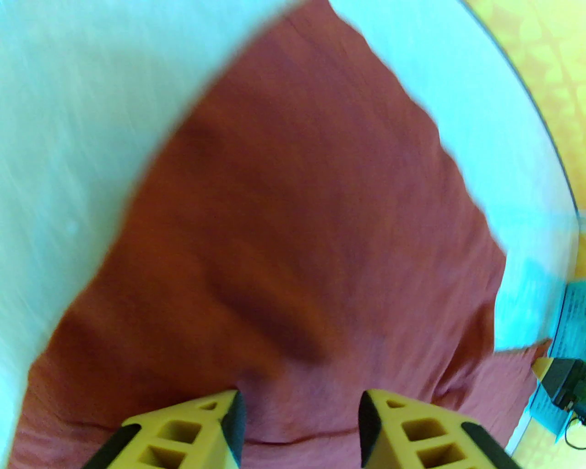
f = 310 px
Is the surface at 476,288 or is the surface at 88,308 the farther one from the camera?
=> Farther: the surface at 476,288
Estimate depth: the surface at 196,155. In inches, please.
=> 3.2 inches or so.
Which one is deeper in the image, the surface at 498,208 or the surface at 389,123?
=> I think the surface at 498,208.
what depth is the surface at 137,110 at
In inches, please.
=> It's roughly 2.8 inches from the lens.
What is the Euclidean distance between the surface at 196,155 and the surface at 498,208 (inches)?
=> Around 7.7 inches.
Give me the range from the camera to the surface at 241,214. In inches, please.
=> The camera is 3.5 inches from the surface at 241,214.
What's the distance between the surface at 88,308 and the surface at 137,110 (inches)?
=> Around 2.2 inches, point to point.
